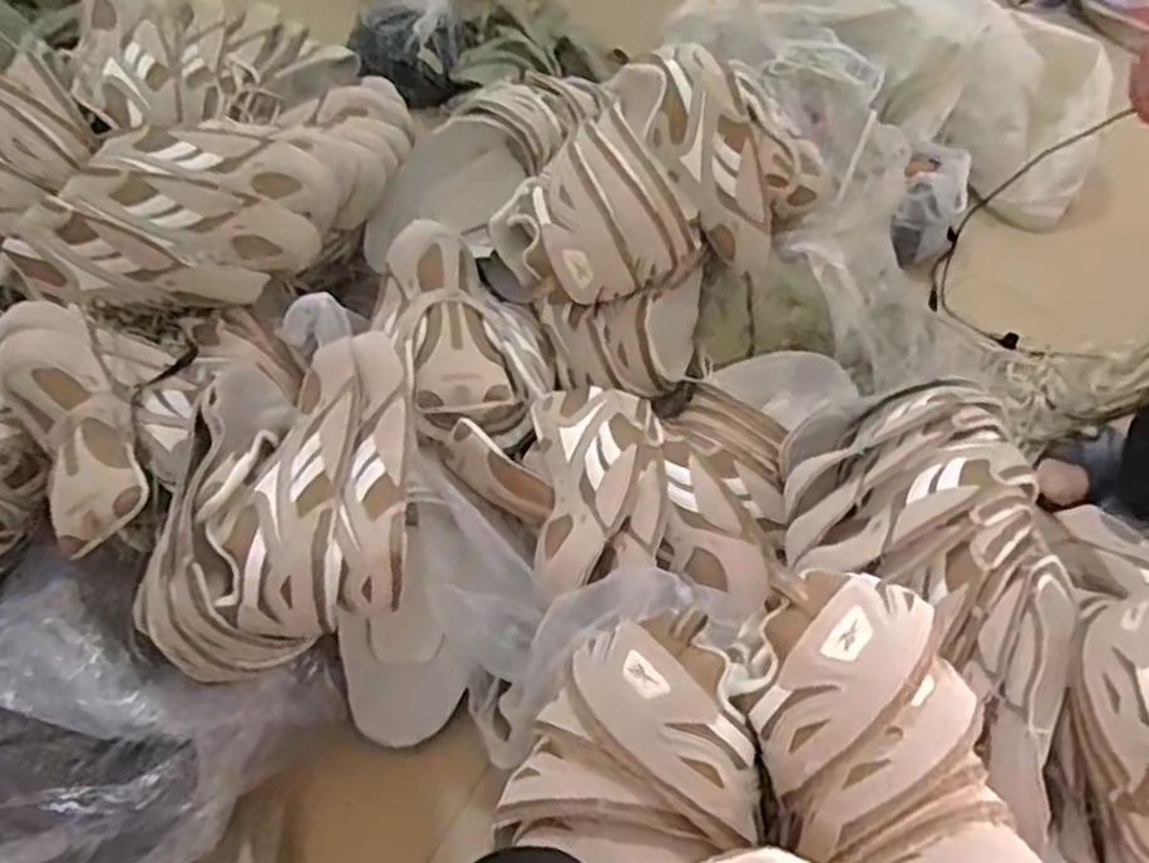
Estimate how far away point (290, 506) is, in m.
0.653
